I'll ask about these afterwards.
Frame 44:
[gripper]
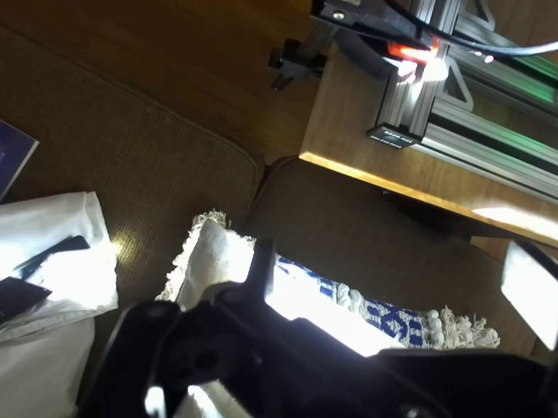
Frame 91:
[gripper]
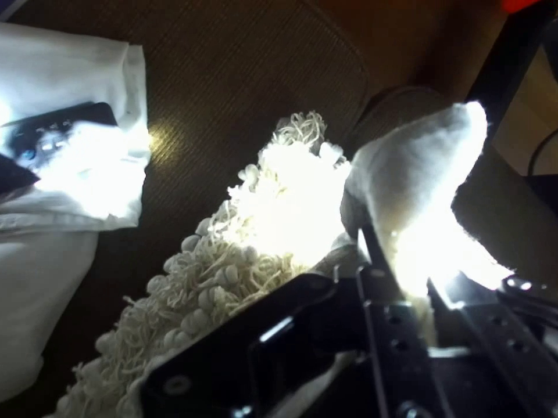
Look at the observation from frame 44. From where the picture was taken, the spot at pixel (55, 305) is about 528 mm away.
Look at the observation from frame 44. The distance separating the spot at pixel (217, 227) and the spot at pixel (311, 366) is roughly 271 mm.
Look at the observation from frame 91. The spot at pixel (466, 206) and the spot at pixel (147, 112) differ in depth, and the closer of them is the spot at pixel (147, 112).
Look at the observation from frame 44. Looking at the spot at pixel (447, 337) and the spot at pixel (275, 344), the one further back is the spot at pixel (447, 337).
